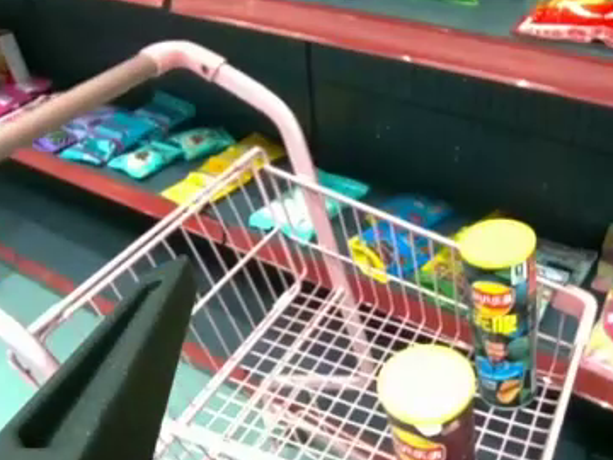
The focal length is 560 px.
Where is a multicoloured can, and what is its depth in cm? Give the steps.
Location: (499, 241)
Edges: (470, 313), (535, 312)
Size in the image = sqrt((535 - 470)^2 + (313 - 312)^2) = 65 px
Actual size ≈ 6.1 cm
Distance from the camera = focal length * actual size / size in the image = 560 * 6.1 / 65 = 52.6 cm
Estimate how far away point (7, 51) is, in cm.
147.0
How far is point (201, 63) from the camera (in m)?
0.68
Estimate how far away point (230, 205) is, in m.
1.06
